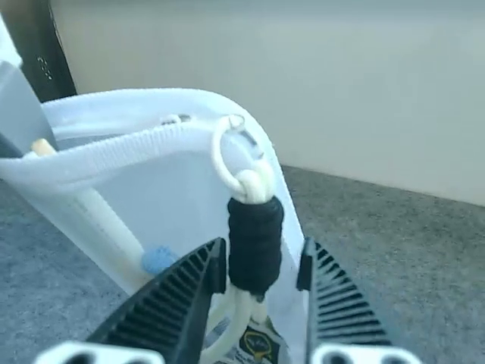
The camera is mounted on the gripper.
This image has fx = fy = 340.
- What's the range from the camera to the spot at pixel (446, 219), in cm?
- 39.1 cm
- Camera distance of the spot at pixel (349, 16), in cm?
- 37.7 cm
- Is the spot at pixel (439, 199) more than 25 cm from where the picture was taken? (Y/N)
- Y
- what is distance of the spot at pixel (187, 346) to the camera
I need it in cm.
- 8.6 cm
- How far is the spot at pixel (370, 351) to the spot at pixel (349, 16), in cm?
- 38.2 cm
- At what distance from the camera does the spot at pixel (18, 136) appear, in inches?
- 4.5 in
